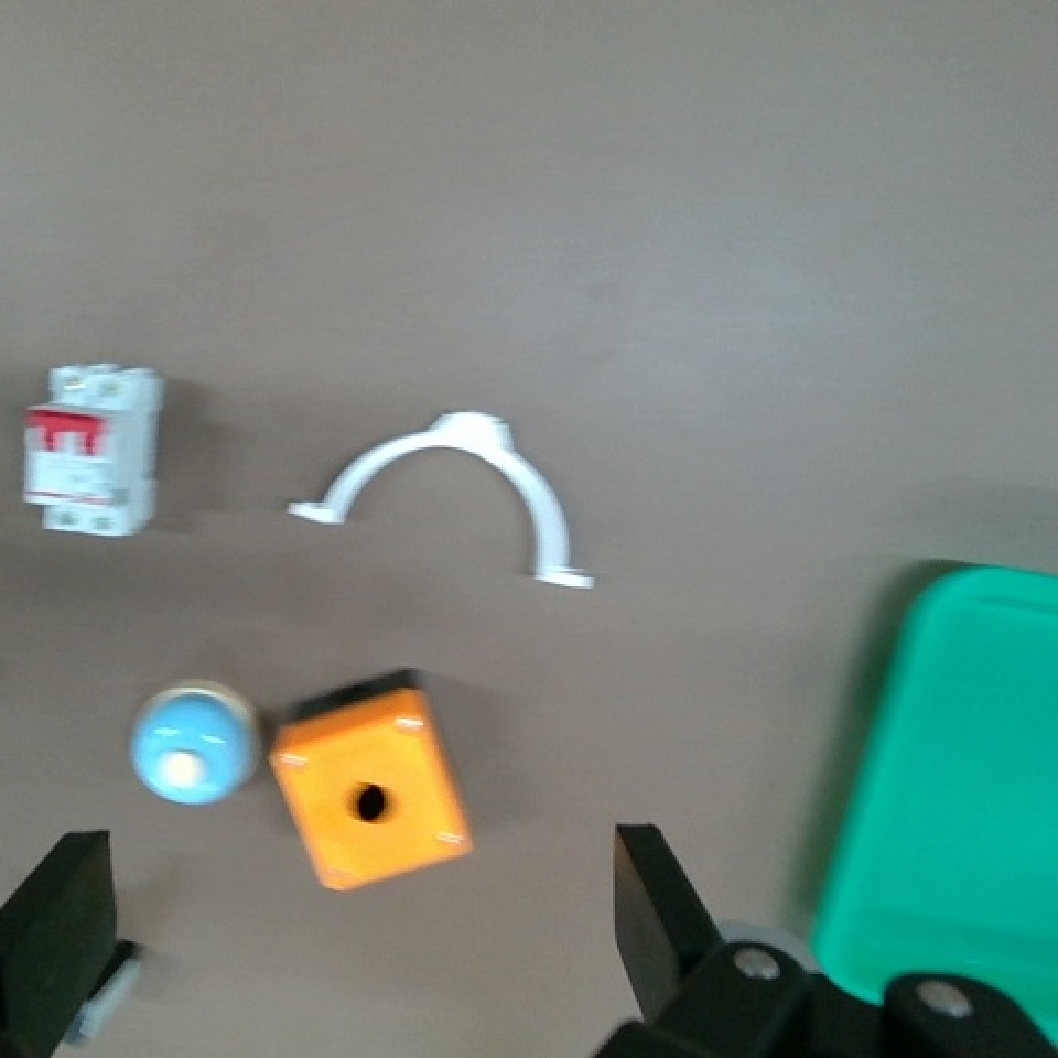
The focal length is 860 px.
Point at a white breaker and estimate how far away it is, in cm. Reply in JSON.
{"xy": [89, 441], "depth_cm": 37.3}
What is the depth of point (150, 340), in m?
0.430
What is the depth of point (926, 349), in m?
0.432
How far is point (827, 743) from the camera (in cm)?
47.6
